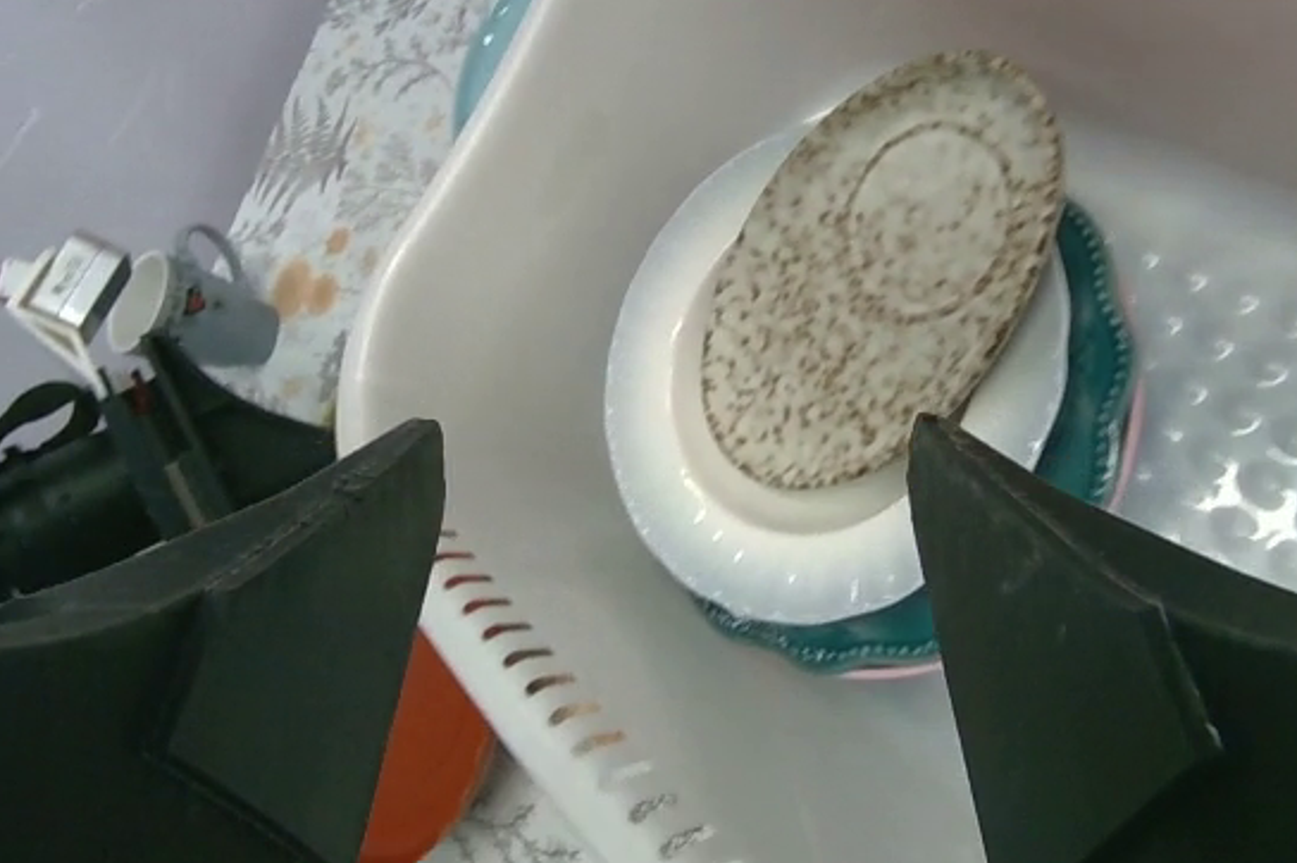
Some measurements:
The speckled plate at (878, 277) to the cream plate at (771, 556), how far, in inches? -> Roughly 4.0 in in a straight line.
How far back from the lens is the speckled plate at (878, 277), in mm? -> It's about 321 mm away.
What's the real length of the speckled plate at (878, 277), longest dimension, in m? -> It's 0.166 m long.
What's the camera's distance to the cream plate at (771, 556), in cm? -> The cream plate at (771, 556) sits about 31.6 cm away.
